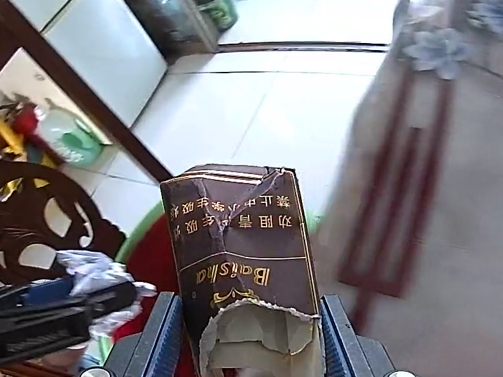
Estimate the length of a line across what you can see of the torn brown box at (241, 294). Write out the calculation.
Physical span ≈ 4.0 cm
Edges: (183, 305), (315, 281)
Span in pixels = sqrt((315 - 183)^2 + (305 - 281)^2) = 134 px
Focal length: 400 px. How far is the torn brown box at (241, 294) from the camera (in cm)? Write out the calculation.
Distance from the camera = focal length * physical span / span in pixels = 400 * 4.0 / 134 = 11.9 cm
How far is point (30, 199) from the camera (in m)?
0.440
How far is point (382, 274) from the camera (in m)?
0.221
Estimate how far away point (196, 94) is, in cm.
161.6
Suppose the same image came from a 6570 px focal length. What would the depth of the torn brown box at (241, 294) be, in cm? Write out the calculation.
Distance from the camera = focal length * physical span / span in pixels = 6570 * 4.0 / 134 = 196.1 cm
